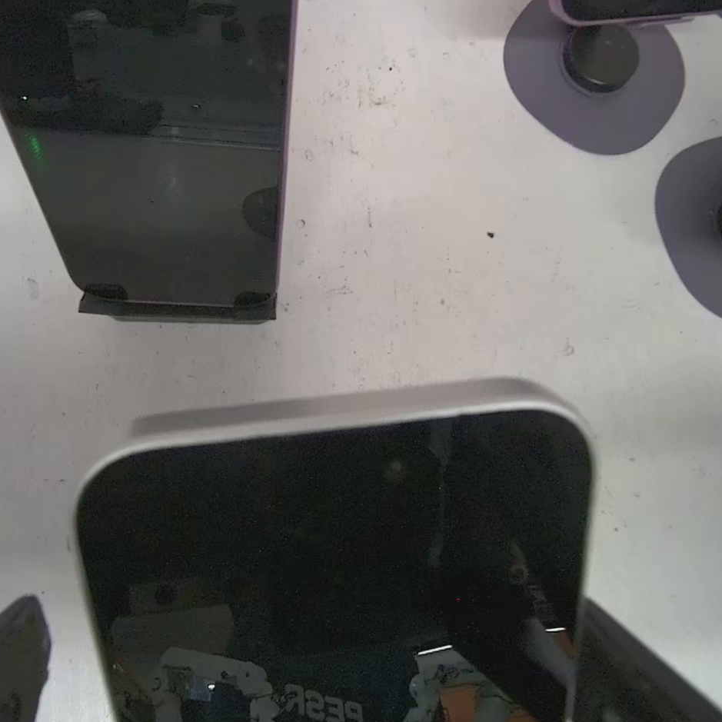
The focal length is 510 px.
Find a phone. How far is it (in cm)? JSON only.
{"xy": [334, 547], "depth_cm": 7.8}
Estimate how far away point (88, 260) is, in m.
0.18
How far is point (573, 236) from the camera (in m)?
0.23
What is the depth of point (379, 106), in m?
0.24
